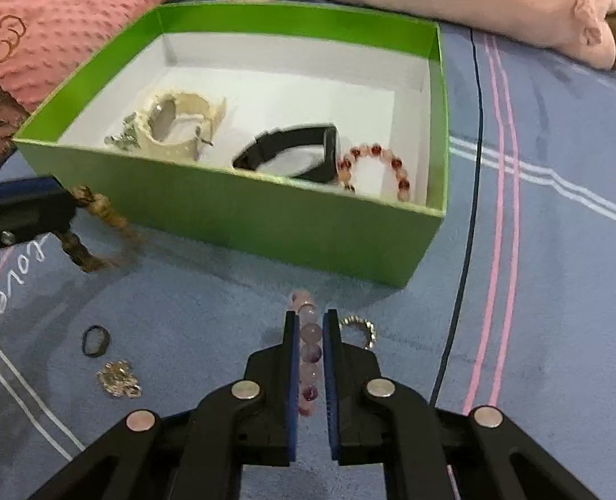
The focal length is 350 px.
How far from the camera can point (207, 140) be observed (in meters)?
0.25

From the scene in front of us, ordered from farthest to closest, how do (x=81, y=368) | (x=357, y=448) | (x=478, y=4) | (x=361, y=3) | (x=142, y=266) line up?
1. (x=361, y=3)
2. (x=478, y=4)
3. (x=142, y=266)
4. (x=81, y=368)
5. (x=357, y=448)

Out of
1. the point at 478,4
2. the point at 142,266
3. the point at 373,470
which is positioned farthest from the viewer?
the point at 478,4

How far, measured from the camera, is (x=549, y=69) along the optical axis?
13.57 inches

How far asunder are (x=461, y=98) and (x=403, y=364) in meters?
0.26

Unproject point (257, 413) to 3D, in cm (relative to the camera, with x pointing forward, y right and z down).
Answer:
(7.7, -1.2, 4.0)

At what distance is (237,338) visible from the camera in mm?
183

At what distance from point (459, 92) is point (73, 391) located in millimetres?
400

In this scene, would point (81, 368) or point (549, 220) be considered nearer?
point (81, 368)

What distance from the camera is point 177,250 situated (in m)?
0.21

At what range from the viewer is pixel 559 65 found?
358 mm

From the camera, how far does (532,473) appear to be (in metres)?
0.05

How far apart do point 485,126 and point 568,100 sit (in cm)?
17.7

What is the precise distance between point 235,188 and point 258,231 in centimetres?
3.4

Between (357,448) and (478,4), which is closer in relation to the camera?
(357,448)

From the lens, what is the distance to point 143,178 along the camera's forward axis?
0.17 meters

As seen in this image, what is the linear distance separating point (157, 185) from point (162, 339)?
86 millimetres

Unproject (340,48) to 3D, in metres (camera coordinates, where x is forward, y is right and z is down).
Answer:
(0.272, 0.029, -0.179)

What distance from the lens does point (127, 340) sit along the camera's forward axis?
0.592ft

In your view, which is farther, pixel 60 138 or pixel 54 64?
pixel 54 64

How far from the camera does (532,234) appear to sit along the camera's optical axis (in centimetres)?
21.5

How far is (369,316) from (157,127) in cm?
20.6

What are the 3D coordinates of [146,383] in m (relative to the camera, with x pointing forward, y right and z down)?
(0.168, -0.089, 0.075)
